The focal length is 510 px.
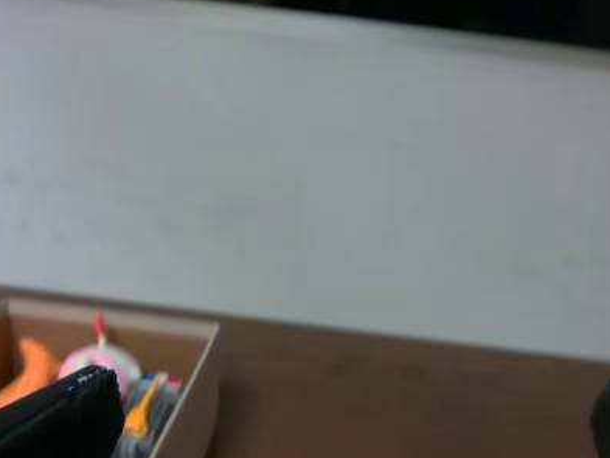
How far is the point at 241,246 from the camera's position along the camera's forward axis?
638mm

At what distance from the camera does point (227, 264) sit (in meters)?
0.648

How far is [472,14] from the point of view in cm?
58.4

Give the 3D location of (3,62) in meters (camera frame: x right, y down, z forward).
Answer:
(-0.342, -0.190, 0.606)

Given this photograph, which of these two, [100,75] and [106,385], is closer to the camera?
[106,385]

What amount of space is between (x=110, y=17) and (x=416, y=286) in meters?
0.470

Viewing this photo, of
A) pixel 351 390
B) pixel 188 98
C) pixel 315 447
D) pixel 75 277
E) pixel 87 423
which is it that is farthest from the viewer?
pixel 75 277

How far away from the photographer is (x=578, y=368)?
599 mm

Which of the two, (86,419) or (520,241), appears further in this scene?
(520,241)

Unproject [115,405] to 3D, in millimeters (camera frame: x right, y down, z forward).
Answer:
(-37, 35, 103)

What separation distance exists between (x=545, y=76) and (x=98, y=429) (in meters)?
0.572

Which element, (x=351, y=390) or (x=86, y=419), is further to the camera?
(x=351, y=390)

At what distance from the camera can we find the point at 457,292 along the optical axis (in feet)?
2.042

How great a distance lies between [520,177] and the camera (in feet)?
1.869

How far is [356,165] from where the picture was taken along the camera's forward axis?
23.21 inches

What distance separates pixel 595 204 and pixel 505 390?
0.801ft

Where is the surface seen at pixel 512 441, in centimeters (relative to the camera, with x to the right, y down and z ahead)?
(20.0, 20.5, 46.6)

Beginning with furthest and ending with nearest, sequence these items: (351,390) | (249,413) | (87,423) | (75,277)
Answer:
(75,277) → (351,390) → (249,413) → (87,423)

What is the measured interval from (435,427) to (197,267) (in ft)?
1.134

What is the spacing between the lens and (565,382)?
56.7cm

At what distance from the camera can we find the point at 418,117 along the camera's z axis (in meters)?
0.564

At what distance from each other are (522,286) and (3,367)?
0.552 metres

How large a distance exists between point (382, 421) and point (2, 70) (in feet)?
1.886
